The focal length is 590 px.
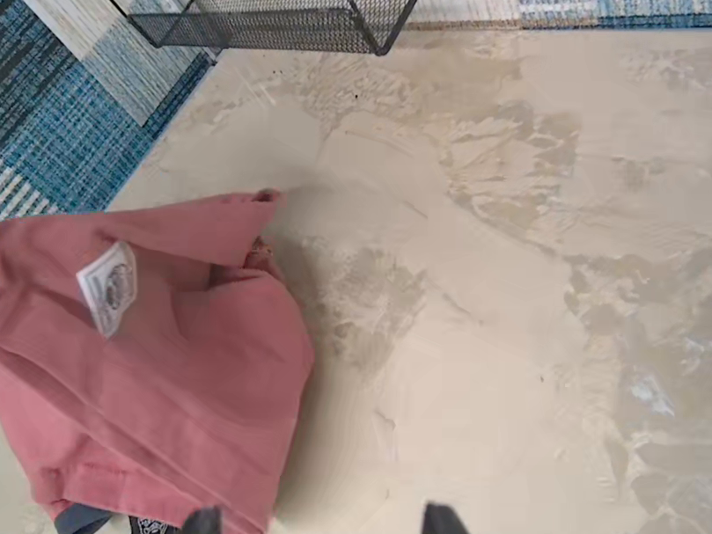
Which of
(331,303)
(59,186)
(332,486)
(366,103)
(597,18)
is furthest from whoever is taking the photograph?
(59,186)

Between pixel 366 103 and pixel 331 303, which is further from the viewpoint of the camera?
pixel 366 103

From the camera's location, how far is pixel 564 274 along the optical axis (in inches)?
14.42

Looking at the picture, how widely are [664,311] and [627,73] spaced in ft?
0.577

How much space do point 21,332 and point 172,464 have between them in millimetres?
100

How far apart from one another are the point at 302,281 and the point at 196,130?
0.287 m

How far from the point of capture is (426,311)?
397 mm

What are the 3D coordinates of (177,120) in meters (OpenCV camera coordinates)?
(-0.216, -0.165, 0.689)

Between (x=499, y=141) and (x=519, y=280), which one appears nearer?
(x=519, y=280)

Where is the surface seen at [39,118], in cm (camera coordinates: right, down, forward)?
(-36.9, -16.2, 65.6)

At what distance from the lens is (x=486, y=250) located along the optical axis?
0.400m

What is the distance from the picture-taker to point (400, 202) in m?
0.457

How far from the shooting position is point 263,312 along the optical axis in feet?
1.229

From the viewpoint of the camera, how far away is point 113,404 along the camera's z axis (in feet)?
0.976

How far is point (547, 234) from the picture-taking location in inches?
15.13

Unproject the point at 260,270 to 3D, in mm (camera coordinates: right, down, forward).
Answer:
(-66, 1, 402)

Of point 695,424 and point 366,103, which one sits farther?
point 366,103

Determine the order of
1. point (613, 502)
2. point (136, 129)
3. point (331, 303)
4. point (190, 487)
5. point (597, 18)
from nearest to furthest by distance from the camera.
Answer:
point (613, 502), point (190, 487), point (331, 303), point (597, 18), point (136, 129)

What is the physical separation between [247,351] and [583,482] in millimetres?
191

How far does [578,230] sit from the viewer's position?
1.236 feet

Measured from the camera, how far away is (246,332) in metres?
0.367

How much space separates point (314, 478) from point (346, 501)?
0.027 m

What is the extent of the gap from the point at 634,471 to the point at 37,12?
0.687 meters
